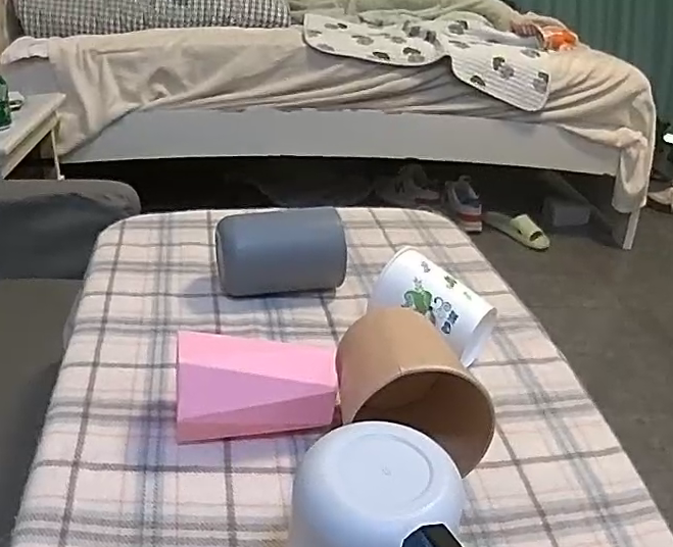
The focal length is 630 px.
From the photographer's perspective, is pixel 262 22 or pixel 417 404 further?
pixel 262 22

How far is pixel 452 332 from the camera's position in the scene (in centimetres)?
44.2

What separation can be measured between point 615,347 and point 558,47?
37.21 inches

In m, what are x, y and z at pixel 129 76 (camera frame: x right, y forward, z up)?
(-0.522, 1.560, 0.540)

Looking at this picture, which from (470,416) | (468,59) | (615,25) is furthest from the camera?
(615,25)

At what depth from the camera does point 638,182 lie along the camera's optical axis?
183.8cm

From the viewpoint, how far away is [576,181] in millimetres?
2252

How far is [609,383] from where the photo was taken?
1344 millimetres

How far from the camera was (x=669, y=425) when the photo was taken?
1.23 m

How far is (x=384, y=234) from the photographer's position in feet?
2.20

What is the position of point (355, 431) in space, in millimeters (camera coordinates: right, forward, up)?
(9, 248, -62)

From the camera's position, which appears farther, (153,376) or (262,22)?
(262,22)

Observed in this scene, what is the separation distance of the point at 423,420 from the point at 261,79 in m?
1.39

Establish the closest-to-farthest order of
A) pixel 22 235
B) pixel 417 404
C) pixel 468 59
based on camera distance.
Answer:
pixel 417 404, pixel 22 235, pixel 468 59

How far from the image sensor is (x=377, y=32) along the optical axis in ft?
5.87

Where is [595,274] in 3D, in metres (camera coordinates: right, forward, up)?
(0.800, 1.810, 0.020)

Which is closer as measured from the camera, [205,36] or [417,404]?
[417,404]

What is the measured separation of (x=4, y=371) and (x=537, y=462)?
2.104 feet

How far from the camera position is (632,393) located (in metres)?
1.32

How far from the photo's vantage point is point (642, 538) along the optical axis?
1.084ft

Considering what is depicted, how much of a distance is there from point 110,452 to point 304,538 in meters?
0.18

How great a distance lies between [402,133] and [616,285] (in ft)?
2.53

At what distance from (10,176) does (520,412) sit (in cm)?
120.7
